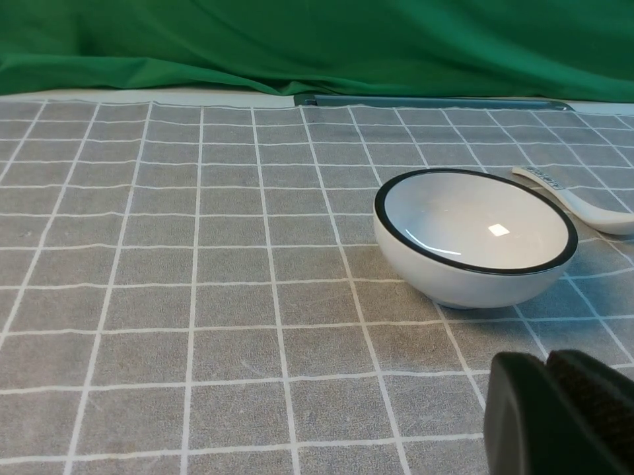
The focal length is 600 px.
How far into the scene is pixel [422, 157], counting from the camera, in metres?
0.523 m
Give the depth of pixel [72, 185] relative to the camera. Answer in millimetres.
446 mm
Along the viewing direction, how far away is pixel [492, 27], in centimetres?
62.0 cm
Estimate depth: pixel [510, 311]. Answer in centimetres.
36.6 cm
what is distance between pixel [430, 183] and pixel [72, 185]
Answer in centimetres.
26.3 cm
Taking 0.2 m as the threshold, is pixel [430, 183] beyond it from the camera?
yes
